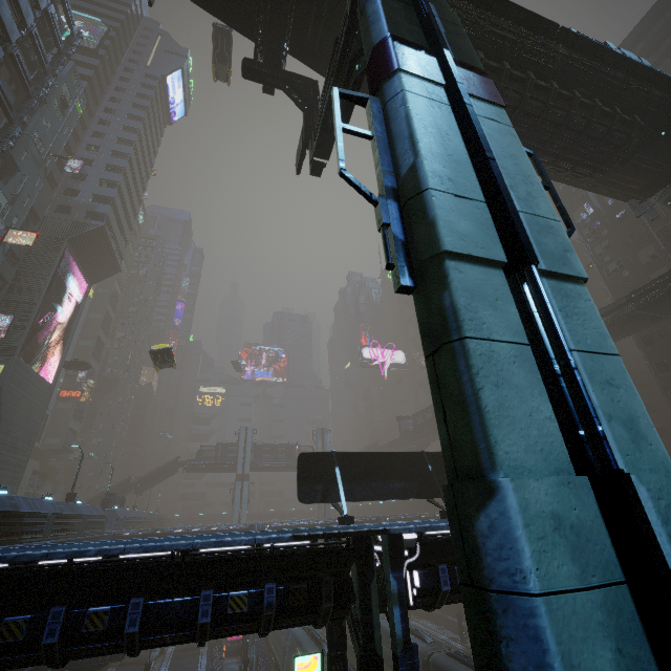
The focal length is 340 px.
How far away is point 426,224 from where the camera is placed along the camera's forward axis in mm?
3525

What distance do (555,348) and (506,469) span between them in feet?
4.26

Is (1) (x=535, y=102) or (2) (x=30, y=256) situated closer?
(1) (x=535, y=102)

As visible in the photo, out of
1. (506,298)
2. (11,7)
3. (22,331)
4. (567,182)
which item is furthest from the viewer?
(22,331)

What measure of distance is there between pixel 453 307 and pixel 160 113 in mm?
77390

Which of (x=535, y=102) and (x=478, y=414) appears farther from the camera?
(x=535, y=102)

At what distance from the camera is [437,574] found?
8.75 metres

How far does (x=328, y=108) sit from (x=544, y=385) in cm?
1211

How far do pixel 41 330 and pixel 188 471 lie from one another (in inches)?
1202

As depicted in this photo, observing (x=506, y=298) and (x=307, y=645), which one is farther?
(x=307, y=645)

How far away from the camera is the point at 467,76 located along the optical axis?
5496 mm

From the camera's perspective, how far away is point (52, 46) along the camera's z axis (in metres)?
34.9

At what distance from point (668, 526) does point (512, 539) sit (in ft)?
4.65

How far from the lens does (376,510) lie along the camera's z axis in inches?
2707

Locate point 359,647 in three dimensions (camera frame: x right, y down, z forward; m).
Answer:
(0.56, 7.42, 7.98)

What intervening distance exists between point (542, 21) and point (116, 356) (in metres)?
88.9

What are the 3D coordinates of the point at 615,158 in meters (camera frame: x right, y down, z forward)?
(14.46, -9.11, 17.30)

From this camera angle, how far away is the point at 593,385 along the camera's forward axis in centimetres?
308

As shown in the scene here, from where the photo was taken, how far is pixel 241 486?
5544 cm

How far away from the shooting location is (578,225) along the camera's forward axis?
4284 centimetres

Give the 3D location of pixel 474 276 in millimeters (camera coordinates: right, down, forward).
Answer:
(1362, -581, 3289)

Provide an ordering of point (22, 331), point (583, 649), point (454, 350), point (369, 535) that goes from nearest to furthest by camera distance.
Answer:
point (583, 649) < point (454, 350) < point (369, 535) < point (22, 331)

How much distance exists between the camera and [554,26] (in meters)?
14.0
